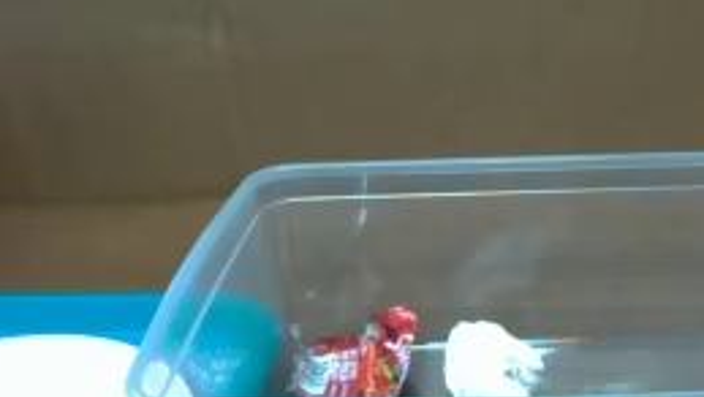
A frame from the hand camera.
depth of pixel (438, 305) relative to pixel (199, 262), how much more
[centimeters]

9.1

Tell me how far it is between pixel (131, 213) and pixel (572, 292). [centimeters]

33.8

does pixel (572, 292) exceed 80 centimetres in distance from the camera
Answer yes or no.

no

Say which is nearer to the lens: pixel (131, 213) or pixel (574, 216).

pixel (574, 216)

What distance separates pixel (99, 188) from the camera, in centimeters?

67.0

Camera distance of pixel (33, 39), in centimeters?

62.5

Measure how far pixel (99, 188) and pixel (199, 262) are from each other. [centimeters]

34.3

